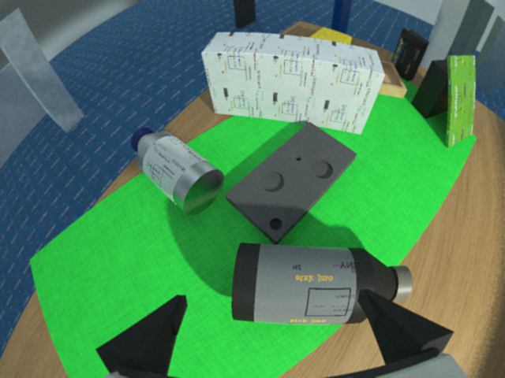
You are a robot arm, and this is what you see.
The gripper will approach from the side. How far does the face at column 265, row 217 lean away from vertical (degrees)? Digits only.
89
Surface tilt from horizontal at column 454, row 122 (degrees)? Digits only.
58
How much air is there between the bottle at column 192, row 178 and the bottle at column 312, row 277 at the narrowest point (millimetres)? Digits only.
59
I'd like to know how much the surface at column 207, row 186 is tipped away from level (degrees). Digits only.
90
